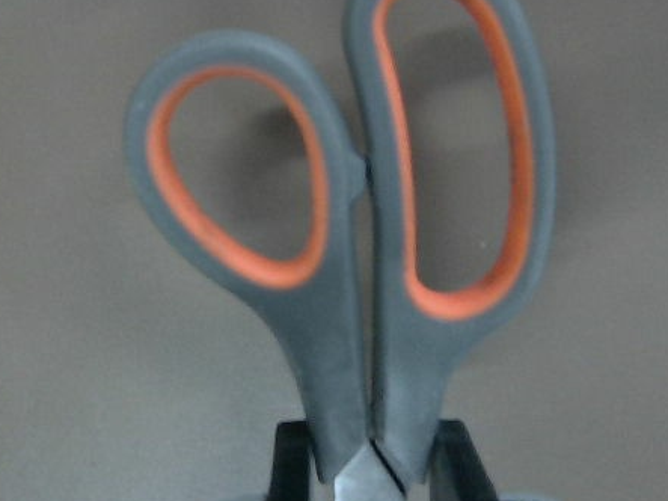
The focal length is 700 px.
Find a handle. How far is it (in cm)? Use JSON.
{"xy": [416, 314], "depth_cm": 14.9}
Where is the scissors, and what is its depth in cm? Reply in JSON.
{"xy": [370, 445], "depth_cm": 15.0}
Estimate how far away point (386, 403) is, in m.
0.148
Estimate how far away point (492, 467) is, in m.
0.180
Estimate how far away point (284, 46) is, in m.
0.150
